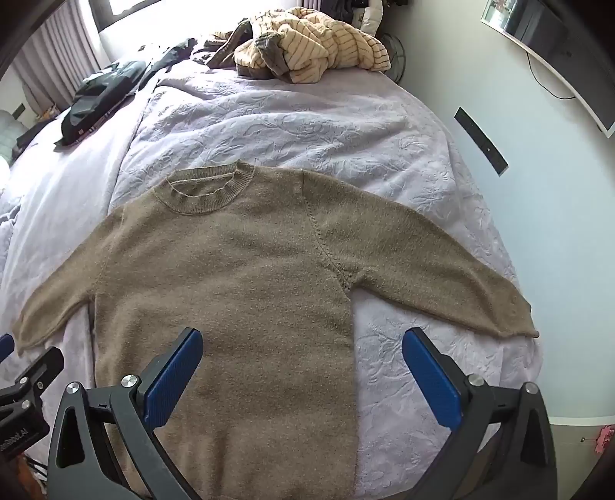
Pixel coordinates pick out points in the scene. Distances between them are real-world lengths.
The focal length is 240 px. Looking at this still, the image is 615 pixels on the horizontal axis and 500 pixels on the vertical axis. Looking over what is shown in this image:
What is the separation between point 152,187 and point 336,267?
353mm

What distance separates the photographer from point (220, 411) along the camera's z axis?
23.0 cm

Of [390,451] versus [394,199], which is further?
[394,199]

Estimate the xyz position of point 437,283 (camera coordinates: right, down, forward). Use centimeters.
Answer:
(18.0, 2.9, 28.0)

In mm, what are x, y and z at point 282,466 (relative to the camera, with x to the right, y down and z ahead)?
(-22, 235, 198)

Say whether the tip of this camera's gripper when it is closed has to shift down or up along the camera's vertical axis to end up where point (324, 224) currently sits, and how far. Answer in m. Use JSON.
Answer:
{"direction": "up", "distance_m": 0.087}

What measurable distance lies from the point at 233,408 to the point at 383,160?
1.376 ft

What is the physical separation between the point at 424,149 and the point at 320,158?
20.1 centimetres

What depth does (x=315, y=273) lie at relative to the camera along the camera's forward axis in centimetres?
29.5

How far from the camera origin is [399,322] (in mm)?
266

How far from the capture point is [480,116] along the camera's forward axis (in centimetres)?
69.1

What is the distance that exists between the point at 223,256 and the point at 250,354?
5.22 inches

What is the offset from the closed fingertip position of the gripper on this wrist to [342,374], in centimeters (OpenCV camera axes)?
(4.4, 8.8, 11.3)

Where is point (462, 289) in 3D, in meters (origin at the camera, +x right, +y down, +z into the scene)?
(0.224, 0.039, 0.277)

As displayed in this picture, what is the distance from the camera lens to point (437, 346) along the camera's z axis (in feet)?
0.825

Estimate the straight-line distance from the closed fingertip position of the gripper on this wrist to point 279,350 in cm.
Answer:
14.8

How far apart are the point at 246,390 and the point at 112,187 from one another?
0.477 metres

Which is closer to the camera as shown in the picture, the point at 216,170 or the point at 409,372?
the point at 409,372

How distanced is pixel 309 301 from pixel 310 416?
0.137m

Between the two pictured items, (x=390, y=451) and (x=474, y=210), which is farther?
(x=474, y=210)

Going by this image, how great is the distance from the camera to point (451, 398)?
0.212ft

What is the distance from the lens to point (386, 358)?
250 mm

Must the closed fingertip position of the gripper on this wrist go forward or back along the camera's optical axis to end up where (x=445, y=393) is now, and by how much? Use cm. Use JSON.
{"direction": "back", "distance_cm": 6.0}

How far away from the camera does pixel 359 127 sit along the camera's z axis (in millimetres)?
378

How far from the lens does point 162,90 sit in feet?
1.575
